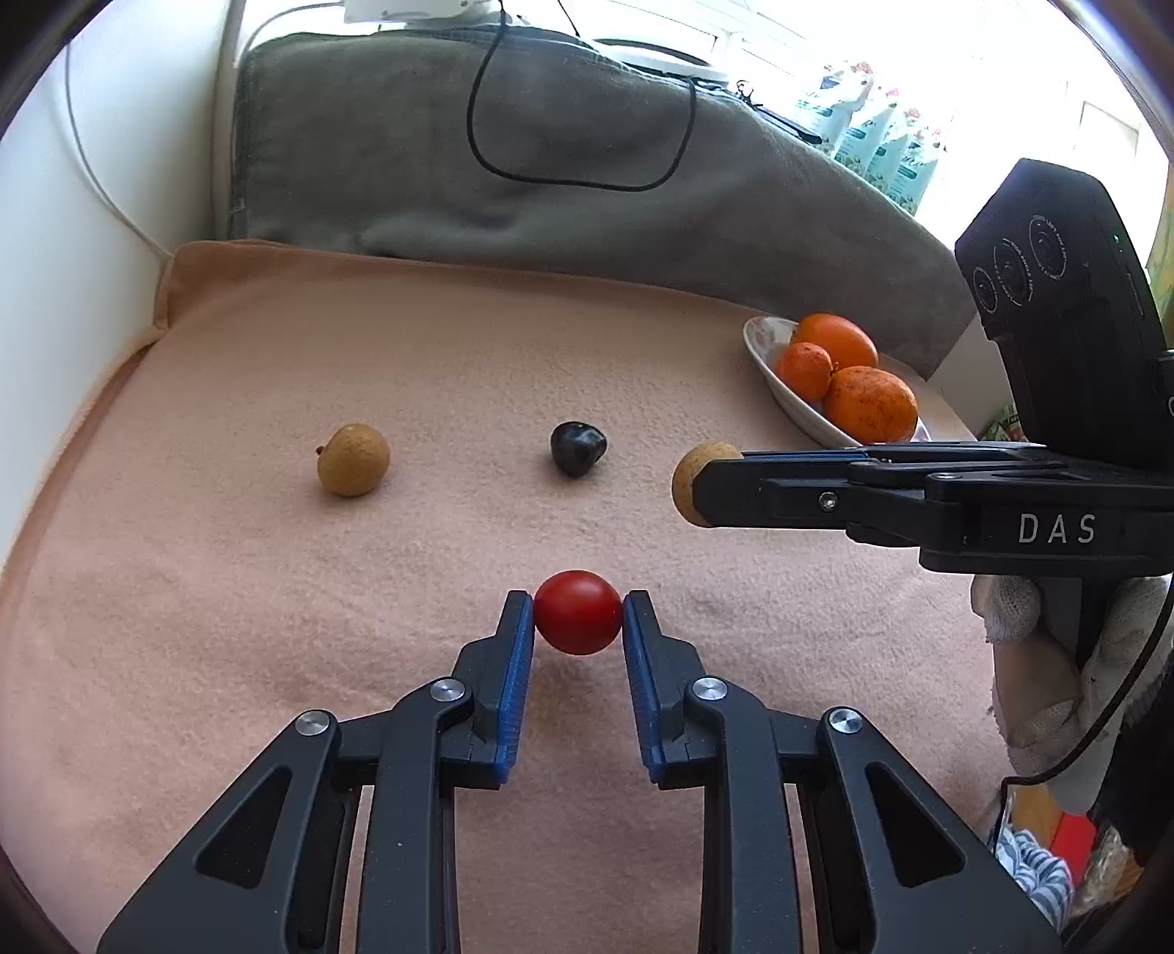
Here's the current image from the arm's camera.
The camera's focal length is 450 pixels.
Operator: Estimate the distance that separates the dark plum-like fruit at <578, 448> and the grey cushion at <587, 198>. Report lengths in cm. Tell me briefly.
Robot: I'd say 21 cm.
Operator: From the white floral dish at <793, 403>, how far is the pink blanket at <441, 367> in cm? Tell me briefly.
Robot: Approximately 21 cm.
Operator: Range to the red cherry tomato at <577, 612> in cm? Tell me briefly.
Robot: Around 12 cm.
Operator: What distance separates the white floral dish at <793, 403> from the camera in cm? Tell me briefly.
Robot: 26 cm from the camera.
